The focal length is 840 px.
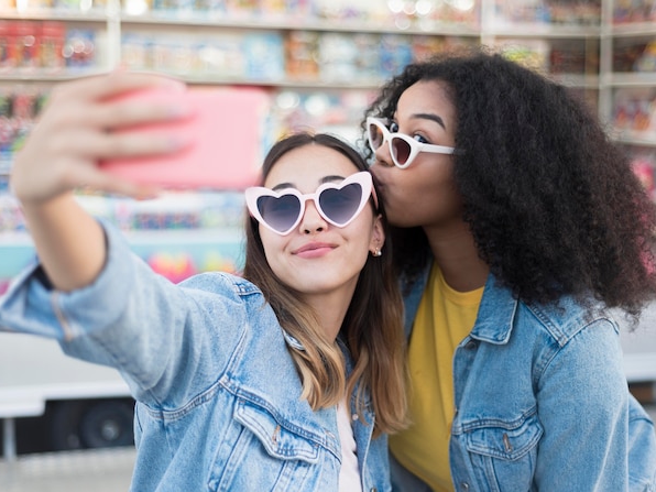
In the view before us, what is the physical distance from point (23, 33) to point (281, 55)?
147 cm

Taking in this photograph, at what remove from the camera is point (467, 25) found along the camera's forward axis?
5274mm

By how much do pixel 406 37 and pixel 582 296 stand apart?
3936 millimetres

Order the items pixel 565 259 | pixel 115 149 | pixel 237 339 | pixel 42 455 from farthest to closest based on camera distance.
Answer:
pixel 42 455, pixel 565 259, pixel 237 339, pixel 115 149

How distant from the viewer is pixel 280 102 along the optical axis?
5.19m

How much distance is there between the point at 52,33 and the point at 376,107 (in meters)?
3.18

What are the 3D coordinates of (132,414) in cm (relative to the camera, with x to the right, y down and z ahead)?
(-88, 76, 378)

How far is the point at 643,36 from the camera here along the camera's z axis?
553 cm

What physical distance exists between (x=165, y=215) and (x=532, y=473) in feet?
11.5

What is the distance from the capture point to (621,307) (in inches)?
67.4

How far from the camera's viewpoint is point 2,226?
4.61 metres

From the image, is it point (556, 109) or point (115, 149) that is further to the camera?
point (556, 109)

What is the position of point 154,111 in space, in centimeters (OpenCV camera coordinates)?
(-17, -13, 81)

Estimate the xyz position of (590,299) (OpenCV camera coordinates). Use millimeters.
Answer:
(507, 104, 1615)

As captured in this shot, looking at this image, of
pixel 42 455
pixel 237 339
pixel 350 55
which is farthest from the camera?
pixel 350 55

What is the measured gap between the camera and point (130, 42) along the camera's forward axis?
192 inches

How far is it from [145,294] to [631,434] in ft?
4.16

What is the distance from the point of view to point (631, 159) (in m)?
1.86

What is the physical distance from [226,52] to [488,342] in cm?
371

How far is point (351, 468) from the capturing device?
5.20ft

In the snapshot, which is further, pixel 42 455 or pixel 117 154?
pixel 42 455

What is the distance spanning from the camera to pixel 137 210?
15.7 feet

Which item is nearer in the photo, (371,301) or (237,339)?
(237,339)
